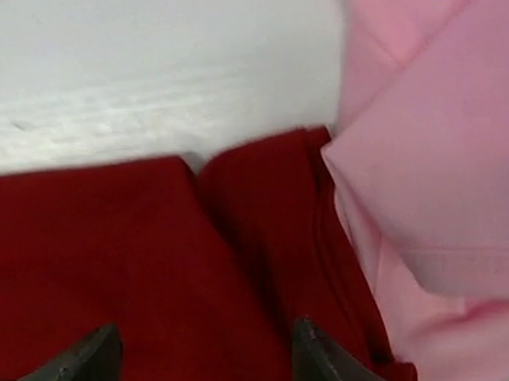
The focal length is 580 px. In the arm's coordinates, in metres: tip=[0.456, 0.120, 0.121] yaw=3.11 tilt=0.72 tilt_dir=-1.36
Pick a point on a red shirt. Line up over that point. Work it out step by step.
Red shirt: pixel (77, 250)
Where the gripper would land: (252, 277)
Gap right in the picture ~ -0.070 m
Gap up in the picture ~ 0.010 m
Picture right, in the arm's axes = (cos(yaw), sin(yaw)) = (cos(3.11), sin(3.11)) = (-1.000, 0.032)
Picture up, in the arm's axes = (-sin(yaw), cos(yaw)) = (-0.032, -1.000)
Move = gap right * picture right + gap up * picture up = -0.070 * (-1.000, 0.032) + 0.010 * (-0.032, -1.000) = (0.070, -0.012) m
Target = tip + move = (0.456, 0.120) + (0.070, -0.012) = (0.526, 0.108) m
Length of the move = sqrt(0.070**2 + (-0.012)**2) = 0.071 m
Lined up before moving (within 0.02 m)? 0.071 >= 0.02, so no
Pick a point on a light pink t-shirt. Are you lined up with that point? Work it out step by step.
Light pink t-shirt: pixel (498, 128)
Where the gripper would land: (252, 277)
Gap right in the picture ~ 0.082 m
Gap up in the picture ~ 0.054 m
Picture right, in the arm's axes = (cos(yaw), sin(yaw)) = (cos(3.11), sin(3.11)) = (-1.000, 0.032)
Picture up, in the arm's axes = (-sin(yaw), cos(yaw)) = (-0.032, -1.000)
Move = gap right * picture right + gap up * picture up = 0.082 * (-1.000, 0.032) + 0.054 * (-0.032, -1.000) = (-0.084, -0.051) m
Target = tip + move = (0.456, 0.120) + (-0.084, -0.051) = (0.372, 0.069) m
Length of the move = sqrt((-0.084)**2 + (-0.051)**2) = 0.098 m
Lined up (within 0.02 m)? 0.098 >= 0.02, so no
